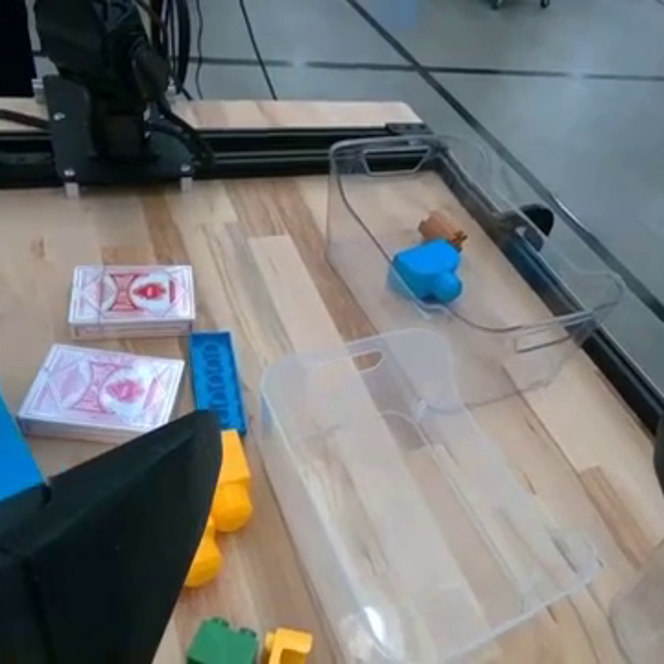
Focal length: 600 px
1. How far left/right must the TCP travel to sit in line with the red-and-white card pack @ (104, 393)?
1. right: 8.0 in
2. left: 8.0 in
2
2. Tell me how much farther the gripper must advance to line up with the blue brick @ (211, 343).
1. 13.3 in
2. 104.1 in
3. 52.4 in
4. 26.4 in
1
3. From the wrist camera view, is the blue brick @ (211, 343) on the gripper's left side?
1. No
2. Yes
2
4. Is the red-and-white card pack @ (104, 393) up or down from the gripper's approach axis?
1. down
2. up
1
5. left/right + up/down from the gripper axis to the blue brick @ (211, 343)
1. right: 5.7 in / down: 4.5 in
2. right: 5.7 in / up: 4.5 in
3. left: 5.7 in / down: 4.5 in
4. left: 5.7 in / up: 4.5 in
3
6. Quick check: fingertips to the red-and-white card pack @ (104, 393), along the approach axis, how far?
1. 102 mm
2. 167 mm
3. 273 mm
3
